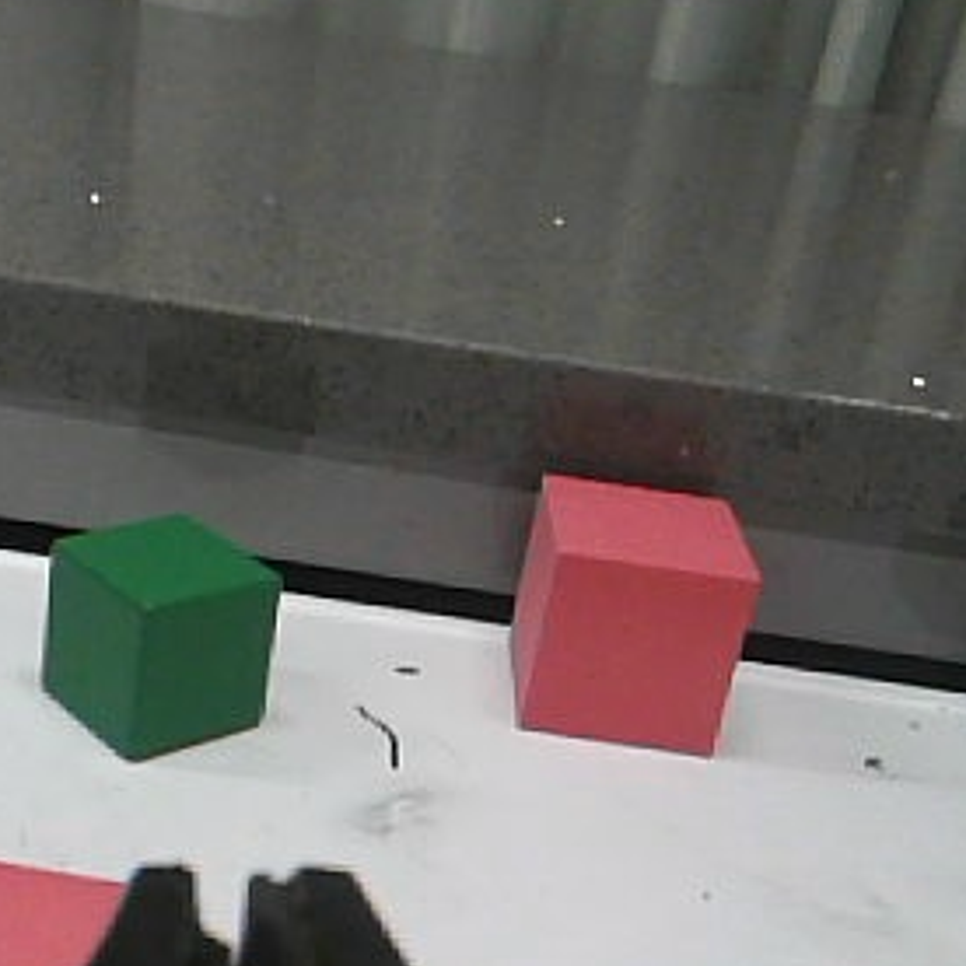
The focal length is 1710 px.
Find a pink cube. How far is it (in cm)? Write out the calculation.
Pixel: (635, 593)
Edge pixels: (616, 741), (652, 492)
Size in pixels = √((652 − 616)² + (741 − 492)²) = 252 px
Physical size ≈ 8.0 cm
Distance = focal length × physical size ÷ size in pixels = 1710 × 8.0 ÷ 252 = 54.3 cm
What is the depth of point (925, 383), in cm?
57.5
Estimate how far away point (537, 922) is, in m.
0.436
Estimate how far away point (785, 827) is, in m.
0.493
